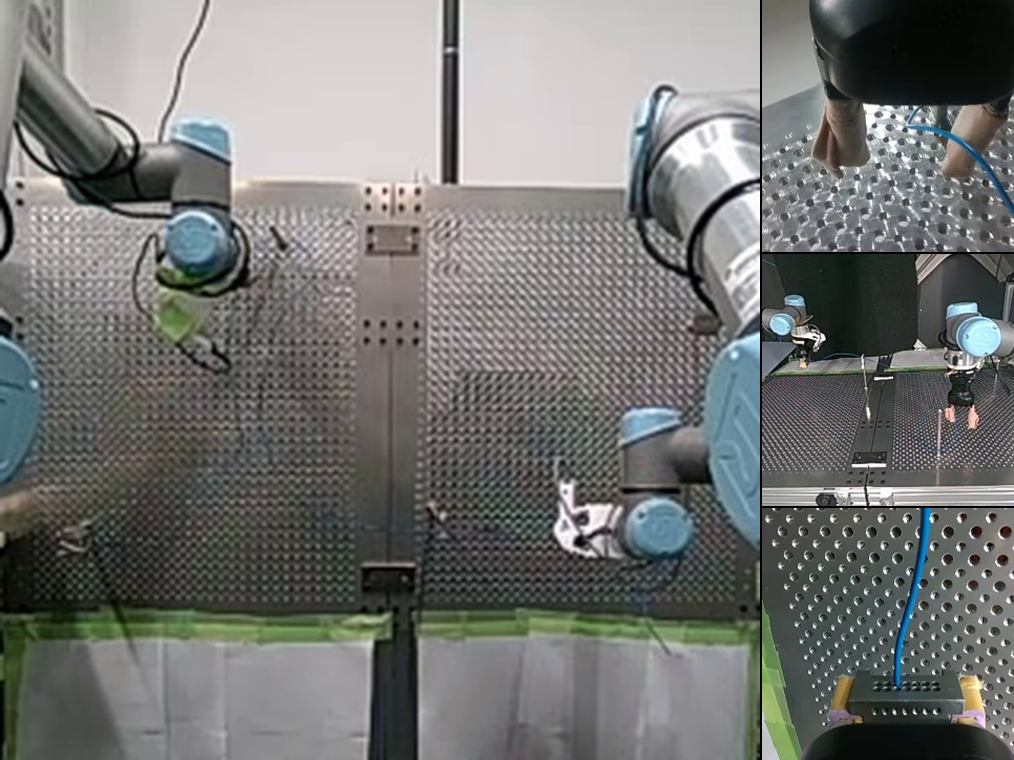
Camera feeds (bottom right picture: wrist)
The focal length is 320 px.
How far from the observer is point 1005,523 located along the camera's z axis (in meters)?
0.22

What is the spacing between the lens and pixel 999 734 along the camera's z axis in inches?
12.55

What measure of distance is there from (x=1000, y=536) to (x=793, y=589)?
18.8 cm

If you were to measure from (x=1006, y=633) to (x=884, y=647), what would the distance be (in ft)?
0.37

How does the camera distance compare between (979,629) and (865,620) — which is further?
(865,620)

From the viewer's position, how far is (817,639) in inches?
12.91

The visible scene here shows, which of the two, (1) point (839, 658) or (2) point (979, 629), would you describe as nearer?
(2) point (979, 629)

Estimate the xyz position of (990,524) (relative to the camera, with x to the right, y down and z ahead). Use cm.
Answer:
(7.2, -7.7, 22.3)

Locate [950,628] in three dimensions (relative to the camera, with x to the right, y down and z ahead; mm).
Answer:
(55, -5, 277)

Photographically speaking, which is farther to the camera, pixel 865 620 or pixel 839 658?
pixel 839 658

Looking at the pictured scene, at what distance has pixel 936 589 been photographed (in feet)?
0.85

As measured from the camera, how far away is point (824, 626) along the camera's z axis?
0.32 m

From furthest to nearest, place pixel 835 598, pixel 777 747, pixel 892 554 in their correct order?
pixel 777 747, pixel 835 598, pixel 892 554

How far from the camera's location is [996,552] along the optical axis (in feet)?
0.76

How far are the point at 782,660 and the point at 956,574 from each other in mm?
219

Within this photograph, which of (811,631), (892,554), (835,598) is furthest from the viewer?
(811,631)

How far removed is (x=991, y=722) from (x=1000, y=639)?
0.325 ft

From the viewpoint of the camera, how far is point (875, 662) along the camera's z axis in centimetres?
32.2

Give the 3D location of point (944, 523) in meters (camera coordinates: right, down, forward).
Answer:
(0.041, -0.081, 0.232)

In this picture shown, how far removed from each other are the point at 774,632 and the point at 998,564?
23.4 centimetres

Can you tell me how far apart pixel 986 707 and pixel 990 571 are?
0.14 metres

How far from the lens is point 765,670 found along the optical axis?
378mm

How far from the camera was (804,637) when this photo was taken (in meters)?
0.33
